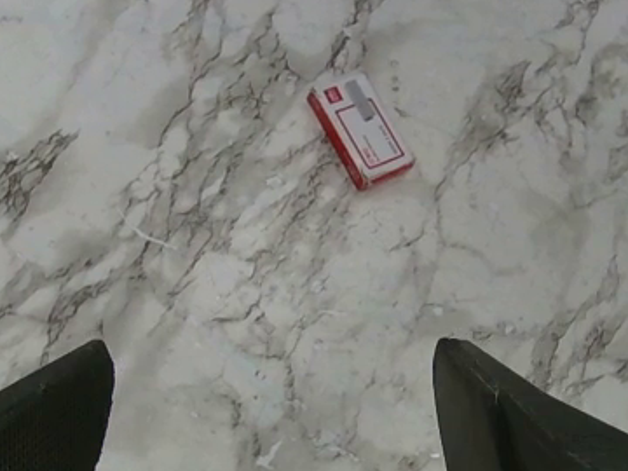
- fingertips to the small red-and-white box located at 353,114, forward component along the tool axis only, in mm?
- About 256 mm, forward only.
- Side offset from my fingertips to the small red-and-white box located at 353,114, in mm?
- Maybe 38 mm right.
